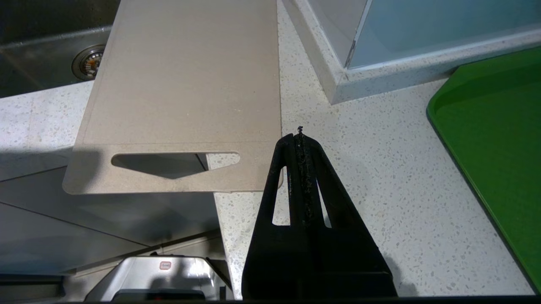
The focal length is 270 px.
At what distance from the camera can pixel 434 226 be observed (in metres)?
0.273

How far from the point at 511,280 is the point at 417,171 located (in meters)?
0.128

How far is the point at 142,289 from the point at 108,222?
291 millimetres

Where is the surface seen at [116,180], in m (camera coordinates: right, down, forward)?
(-0.175, 0.033, 0.305)

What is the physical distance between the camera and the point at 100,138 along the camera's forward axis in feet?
1.072

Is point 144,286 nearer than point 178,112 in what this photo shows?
No

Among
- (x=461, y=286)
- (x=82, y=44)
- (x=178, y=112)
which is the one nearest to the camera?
(x=461, y=286)

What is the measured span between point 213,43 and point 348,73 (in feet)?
0.634

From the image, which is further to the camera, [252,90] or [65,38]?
[65,38]

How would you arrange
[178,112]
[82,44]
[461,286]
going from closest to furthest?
1. [461,286]
2. [178,112]
3. [82,44]

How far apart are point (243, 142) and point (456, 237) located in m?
0.245

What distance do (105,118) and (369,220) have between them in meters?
0.333

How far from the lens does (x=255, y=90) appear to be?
0.347 meters

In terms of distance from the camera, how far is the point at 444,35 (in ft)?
1.045

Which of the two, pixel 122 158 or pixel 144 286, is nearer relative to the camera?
pixel 122 158

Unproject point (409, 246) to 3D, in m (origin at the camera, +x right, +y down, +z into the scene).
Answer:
(0.136, 0.093, 0.264)

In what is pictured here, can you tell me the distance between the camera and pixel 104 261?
1036mm

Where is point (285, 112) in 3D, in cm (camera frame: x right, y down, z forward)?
(1.7, -4.9, 33.5)

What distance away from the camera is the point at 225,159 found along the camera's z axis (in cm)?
31.5

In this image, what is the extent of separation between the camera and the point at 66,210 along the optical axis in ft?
1.695

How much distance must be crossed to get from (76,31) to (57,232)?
1.649 ft

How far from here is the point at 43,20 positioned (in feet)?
2.139

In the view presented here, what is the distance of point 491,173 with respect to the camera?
1.005 ft
